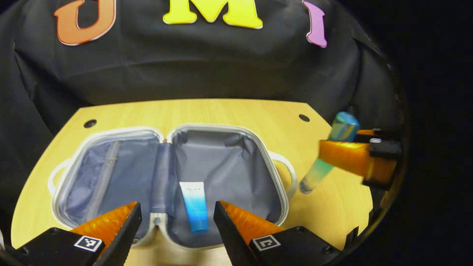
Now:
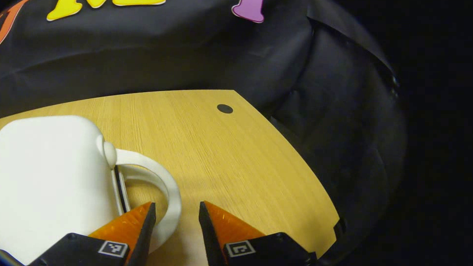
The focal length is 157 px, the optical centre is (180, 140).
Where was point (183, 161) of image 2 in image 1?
[287, 152]
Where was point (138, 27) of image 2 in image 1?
[246, 46]
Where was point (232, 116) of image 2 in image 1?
[309, 124]
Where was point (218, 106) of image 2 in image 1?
[299, 115]
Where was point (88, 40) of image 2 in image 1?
[206, 50]
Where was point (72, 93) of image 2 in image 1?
[184, 92]
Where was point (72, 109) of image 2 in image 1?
[186, 107]
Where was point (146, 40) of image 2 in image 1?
[251, 57]
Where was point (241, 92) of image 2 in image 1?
[313, 105]
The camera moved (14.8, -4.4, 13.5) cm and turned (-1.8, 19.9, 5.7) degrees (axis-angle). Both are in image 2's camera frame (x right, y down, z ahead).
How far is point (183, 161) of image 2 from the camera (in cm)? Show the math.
Same point in image 1: (287, 152)
Lens distortion: too large to triangulate
Depth by eye ~ 29.6 cm
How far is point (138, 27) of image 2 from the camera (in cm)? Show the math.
Same point in image 1: (246, 46)
Lens distortion: too large to triangulate
Depth by eye ~ 30.6 cm
